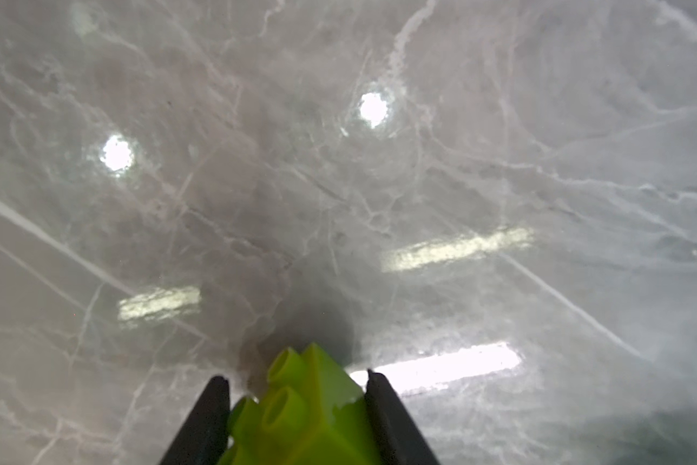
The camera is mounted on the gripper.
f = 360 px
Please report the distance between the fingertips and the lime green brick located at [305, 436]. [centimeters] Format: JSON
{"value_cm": 2.3}

